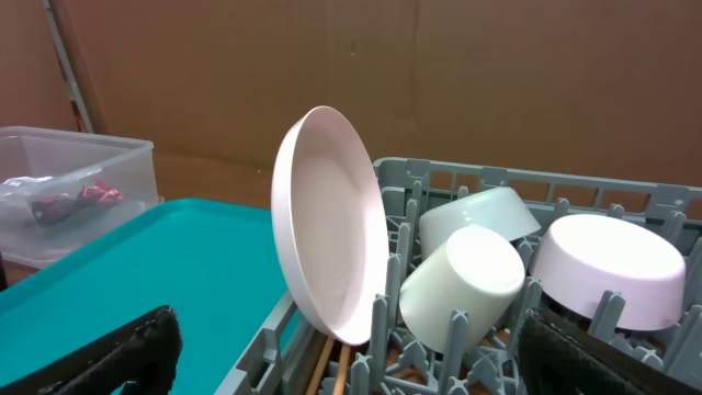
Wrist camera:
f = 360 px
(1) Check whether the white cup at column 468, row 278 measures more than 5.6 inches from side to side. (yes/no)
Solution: no
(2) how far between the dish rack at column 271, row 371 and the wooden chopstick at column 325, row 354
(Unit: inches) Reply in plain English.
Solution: Approximately 3.0 inches.
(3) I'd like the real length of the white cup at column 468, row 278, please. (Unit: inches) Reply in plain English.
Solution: Best guess, 3.9 inches.
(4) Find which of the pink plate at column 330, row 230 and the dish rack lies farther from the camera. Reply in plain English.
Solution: It's the pink plate.
